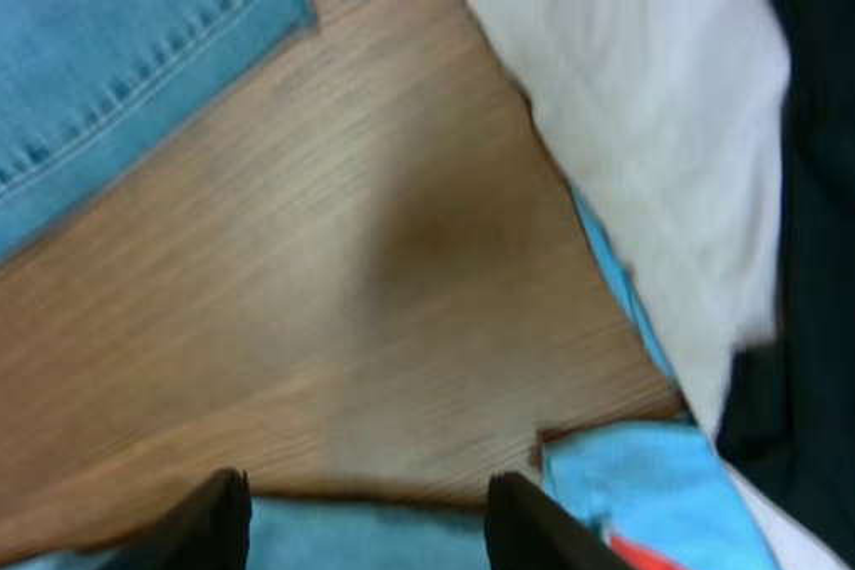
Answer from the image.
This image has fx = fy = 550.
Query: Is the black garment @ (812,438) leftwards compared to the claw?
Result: nope
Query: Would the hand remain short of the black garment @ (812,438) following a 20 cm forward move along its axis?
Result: nope
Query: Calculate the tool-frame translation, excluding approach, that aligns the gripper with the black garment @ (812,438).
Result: 18.5 cm to the right, then 7.4 cm down
